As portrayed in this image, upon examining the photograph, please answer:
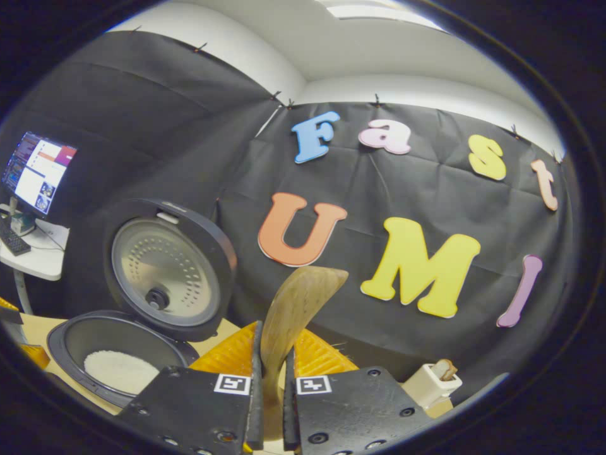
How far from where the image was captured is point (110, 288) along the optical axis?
0.687 ft

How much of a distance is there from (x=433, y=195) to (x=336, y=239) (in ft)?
1.336

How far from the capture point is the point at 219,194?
89.4 cm

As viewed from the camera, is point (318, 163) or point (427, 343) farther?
point (318, 163)

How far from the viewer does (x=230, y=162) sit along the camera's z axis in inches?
36.08

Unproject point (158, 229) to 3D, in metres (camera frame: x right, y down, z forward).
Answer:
(-0.179, 0.001, 0.206)

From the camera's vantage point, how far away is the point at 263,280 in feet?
2.378

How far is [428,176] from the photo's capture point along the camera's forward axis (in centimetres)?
63.5

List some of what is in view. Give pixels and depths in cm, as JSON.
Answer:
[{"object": "wooden spoon", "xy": [296, 309], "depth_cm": 8.9}]

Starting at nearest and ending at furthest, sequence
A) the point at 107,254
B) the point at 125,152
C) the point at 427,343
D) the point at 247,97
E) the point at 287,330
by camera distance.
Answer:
the point at 287,330 → the point at 107,254 → the point at 427,343 → the point at 125,152 → the point at 247,97

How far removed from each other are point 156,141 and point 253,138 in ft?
1.755

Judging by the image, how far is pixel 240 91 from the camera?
898 millimetres

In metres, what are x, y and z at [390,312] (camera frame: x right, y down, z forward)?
(0.285, 0.296, 0.546)

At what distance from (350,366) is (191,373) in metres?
0.075

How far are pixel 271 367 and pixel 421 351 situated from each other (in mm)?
656

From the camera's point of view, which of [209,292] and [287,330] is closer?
[287,330]

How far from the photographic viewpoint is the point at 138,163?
25.62 inches

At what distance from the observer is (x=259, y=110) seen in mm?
1032
